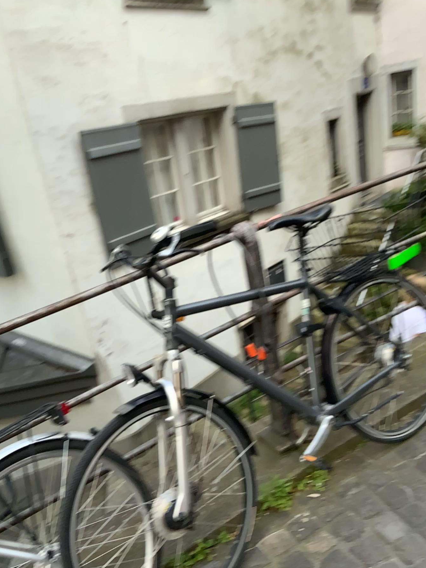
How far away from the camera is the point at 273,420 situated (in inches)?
83.4

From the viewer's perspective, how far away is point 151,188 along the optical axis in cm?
492

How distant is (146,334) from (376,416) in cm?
276

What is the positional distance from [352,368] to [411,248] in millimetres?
621

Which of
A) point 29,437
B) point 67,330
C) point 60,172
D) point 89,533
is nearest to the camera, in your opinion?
point 29,437

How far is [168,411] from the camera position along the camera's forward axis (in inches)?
61.9

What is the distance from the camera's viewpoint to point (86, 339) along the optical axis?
463 cm

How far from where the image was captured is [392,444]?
6.86 ft

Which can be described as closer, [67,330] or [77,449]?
[77,449]

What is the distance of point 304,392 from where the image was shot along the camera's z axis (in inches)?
81.0

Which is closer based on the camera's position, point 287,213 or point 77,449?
point 77,449

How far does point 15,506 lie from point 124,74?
4.01 m

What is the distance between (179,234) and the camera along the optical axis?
4.75ft

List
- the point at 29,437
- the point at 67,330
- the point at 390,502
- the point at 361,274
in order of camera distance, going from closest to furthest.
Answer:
the point at 29,437, the point at 390,502, the point at 361,274, the point at 67,330

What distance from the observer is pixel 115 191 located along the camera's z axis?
4.58 meters

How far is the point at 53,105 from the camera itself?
4.07m

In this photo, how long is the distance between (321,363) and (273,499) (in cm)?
54

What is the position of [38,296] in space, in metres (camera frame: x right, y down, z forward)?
(-1.60, 0.12, 4.71)

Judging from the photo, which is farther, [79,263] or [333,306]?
[79,263]

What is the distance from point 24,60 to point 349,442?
352 centimetres

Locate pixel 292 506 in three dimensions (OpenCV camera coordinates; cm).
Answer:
(29, 82, 189)

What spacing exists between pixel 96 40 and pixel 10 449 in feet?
12.6

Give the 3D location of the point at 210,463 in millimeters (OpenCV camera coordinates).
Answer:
(-8, 735, 2090)
